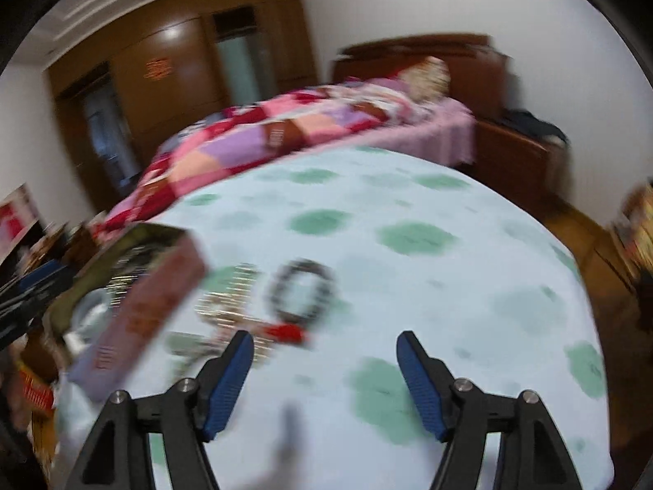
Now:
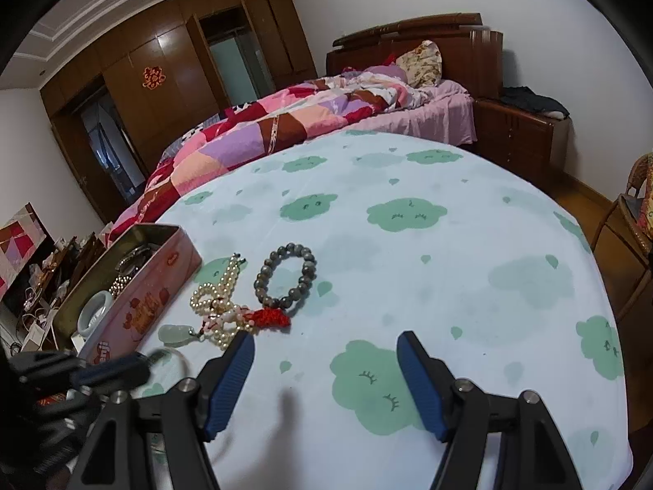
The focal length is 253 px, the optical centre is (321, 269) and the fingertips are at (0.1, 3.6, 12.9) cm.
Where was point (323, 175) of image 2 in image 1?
[333, 190]
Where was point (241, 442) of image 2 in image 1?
[249, 451]
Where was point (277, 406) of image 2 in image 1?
[286, 416]
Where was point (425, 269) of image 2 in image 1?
[434, 293]
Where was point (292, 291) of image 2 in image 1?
[306, 307]
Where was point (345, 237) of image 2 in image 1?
[357, 256]
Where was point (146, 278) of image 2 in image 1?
[150, 281]
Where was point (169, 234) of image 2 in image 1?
[175, 236]
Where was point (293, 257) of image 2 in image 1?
[306, 272]
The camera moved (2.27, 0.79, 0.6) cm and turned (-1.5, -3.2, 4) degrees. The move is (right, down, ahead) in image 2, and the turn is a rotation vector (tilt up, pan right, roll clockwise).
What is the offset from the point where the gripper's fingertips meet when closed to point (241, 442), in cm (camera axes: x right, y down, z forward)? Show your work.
Same point in image 1: (249, 451)
Lens distortion: too large to triangulate
Depth ≈ 11.6 cm
Right of the camera ≈ -4.6 cm
Down from the camera ≈ 10.0 cm
From the fingertips = (right, down, depth) − fingertips = (-4.6, 10.0, 11.6) − (0.1, 3.6, 12.9) = (-4.7, 6.4, -1.3) cm
Between the fingers? no
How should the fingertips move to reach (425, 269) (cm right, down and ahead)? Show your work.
Same point in image 1: (434, 293)
Lens distortion: too large to triangulate
Depth ≈ 16.7 cm
Right of the camera ≈ 7.3 cm
Down from the camera ≈ 0.0 cm
From the fingertips = (right, down, depth) − fingertips = (7.3, 0.0, 16.7) − (0.1, 3.6, 12.9) = (7.2, -3.6, 3.8) cm
Between the fingers? no
